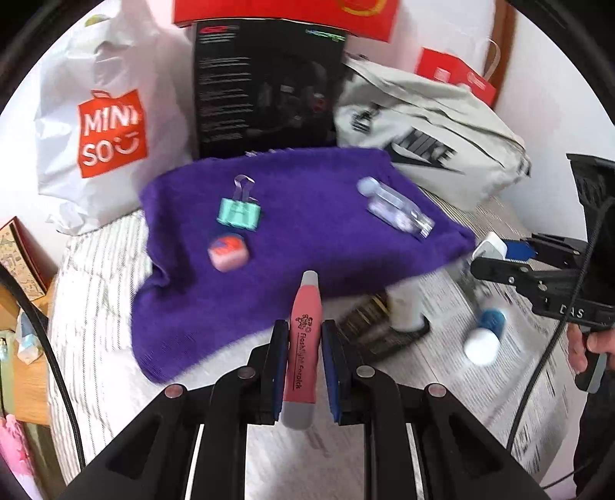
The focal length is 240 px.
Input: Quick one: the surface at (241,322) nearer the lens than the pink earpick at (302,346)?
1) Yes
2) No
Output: 2
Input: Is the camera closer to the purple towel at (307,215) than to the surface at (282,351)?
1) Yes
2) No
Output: 2
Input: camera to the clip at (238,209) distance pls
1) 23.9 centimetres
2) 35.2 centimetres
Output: 1
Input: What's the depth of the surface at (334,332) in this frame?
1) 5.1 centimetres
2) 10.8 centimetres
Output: 2
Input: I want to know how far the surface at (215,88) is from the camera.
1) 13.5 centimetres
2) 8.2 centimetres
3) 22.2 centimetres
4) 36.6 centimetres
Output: 3
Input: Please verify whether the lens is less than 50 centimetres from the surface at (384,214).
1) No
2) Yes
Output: 2
